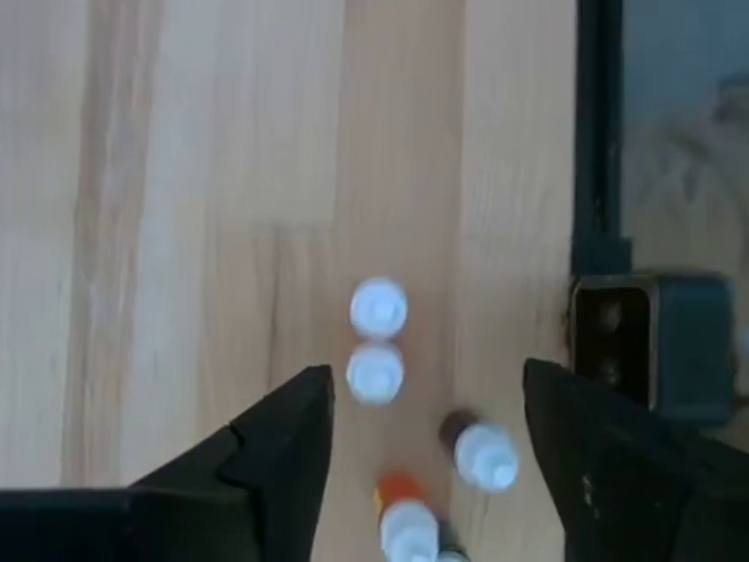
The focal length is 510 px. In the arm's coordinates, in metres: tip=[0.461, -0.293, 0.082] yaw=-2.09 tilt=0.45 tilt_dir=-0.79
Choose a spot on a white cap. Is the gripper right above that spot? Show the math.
White cap: at (379, 306)
Where the gripper would land: (397, 363)
Gap right in the picture ≈ -0.005 m
Gap up in the picture ≈ 0.017 m
Picture right, in the arm's axes = (cos(yaw), sin(yaw)) = (cos(-2.09), sin(-2.09)) = (-0.496, -0.868)
Picture up, in the arm's axes = (-sin(yaw), cos(yaw)) = (0.868, -0.496)
Move = gap right * picture right + gap up * picture up = -0.005 * (-0.496, -0.868) + 0.017 * (0.868, -0.496) = (0.017, -0.004) m
Target = tip + move = (0.461, -0.293) + (0.017, -0.004) = (0.478, -0.297) m
Distance to move = sqrt(0.017^2 + (-0.004)^2) = 0.017 m
Lined up (within 0.02 m)? 0.017 < 0.02, so yes
